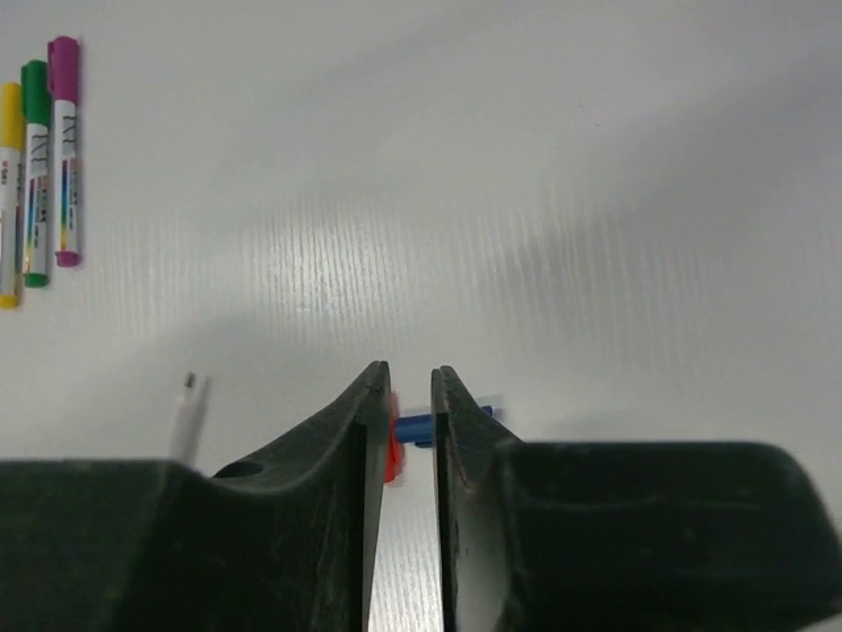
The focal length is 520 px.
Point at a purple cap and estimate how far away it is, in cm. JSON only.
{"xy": [62, 52], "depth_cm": 30.6}
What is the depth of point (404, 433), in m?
0.21
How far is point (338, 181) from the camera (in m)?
0.24
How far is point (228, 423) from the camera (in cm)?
25.2
